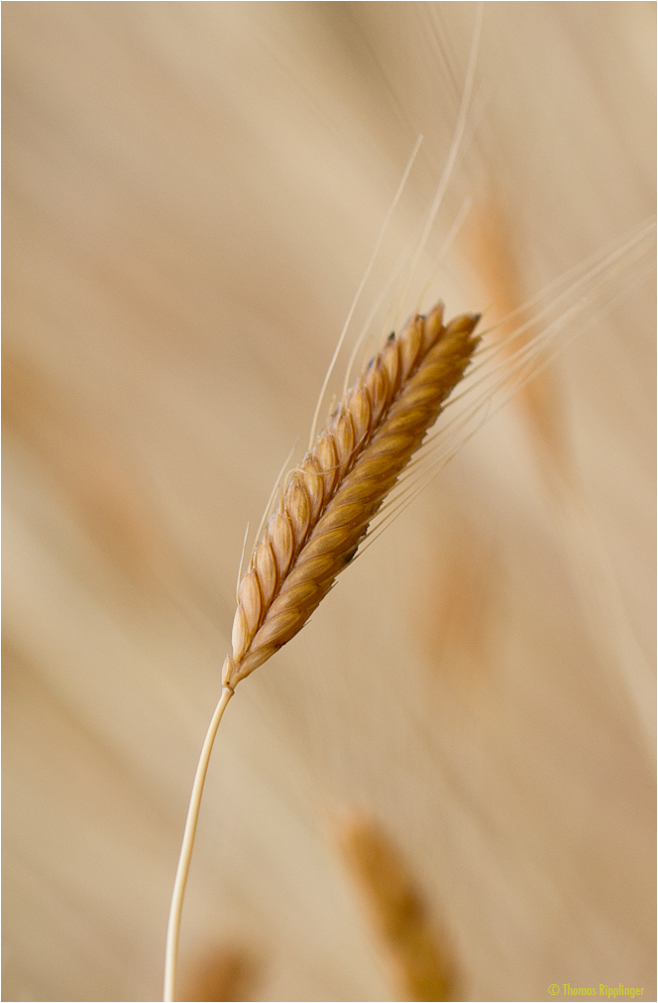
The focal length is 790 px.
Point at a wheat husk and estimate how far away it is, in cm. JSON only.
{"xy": [346, 483], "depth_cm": 11.2}
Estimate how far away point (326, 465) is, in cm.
11.3
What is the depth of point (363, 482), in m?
0.111
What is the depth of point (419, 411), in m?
0.112
